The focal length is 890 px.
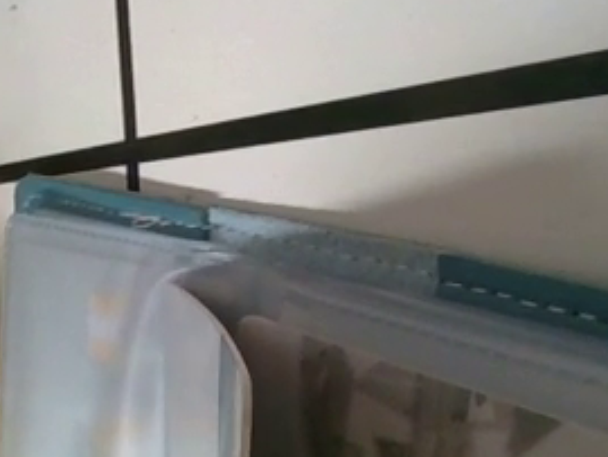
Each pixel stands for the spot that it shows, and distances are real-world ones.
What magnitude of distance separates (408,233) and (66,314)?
0.067 metres

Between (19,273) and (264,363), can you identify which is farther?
(19,273)

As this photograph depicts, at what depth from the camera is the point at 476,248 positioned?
94 millimetres

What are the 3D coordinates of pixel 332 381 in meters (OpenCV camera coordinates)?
(0.003, 0.017, 0.101)

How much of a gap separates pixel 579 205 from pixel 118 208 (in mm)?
78

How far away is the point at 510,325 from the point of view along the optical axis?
0.285 ft

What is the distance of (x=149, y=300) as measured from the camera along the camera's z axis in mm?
127

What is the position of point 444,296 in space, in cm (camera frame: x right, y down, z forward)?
(1.4, 0.7, 9.4)

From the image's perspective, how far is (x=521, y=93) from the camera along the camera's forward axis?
0.089 meters

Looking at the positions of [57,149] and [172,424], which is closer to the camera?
[172,424]

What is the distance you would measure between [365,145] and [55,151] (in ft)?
0.260

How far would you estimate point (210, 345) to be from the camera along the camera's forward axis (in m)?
0.115

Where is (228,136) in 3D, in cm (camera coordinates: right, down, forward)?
(-1.1, -1.3, 12.4)

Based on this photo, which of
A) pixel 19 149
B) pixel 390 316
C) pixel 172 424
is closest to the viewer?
pixel 390 316

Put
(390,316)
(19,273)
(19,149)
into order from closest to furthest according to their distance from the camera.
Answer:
(390,316)
(19,273)
(19,149)

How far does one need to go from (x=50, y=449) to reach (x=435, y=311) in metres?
0.084

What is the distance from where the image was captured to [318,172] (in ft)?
0.365

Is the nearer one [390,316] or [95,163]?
[390,316]

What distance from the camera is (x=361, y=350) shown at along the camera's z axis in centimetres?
9.8

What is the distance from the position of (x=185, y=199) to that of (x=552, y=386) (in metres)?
0.068

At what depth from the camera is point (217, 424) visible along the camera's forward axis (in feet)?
0.367

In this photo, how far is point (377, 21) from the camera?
103 millimetres

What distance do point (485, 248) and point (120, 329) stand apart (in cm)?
6.2
